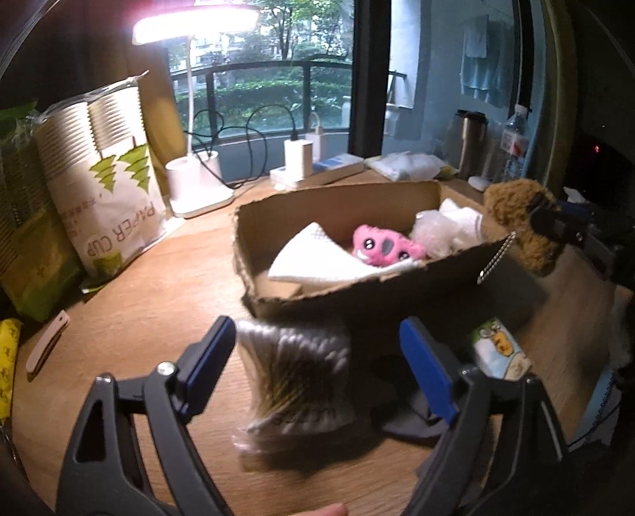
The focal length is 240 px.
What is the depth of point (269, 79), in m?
0.44
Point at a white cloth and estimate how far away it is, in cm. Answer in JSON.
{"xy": [312, 258], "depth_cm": 19.6}
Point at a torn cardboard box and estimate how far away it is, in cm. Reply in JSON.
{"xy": [265, 224], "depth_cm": 24.0}
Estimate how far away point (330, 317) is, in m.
0.15
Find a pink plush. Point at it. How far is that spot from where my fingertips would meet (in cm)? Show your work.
Where the fingertips would meet: at (314, 319), depth ~ 13.1 cm
Pink plush: at (380, 248), depth ~ 23.2 cm
Forward = object depth - fingertip depth = 23.2 - 13.1 = 10.1 cm
Right of the fingertips ~ 6.4 cm
Down from the fingertips ~ -4.2 cm
Total distance = sqrt(forward**2 + right**2 + down**2) = sqrt(10.1**2 + 6.4**2 + (-4.2)**2) = 12.7 cm
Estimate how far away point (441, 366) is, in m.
0.07
